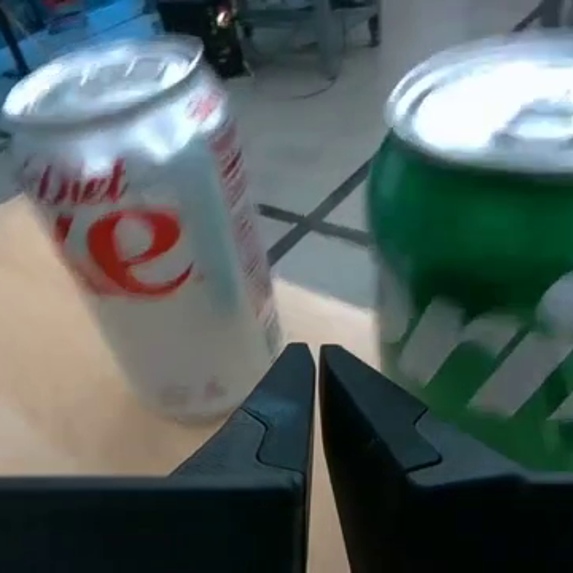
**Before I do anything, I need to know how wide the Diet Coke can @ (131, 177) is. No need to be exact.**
around 58 mm

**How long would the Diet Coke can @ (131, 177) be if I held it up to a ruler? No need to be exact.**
around 129 mm

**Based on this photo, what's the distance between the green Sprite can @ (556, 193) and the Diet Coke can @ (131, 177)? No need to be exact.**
around 95 mm

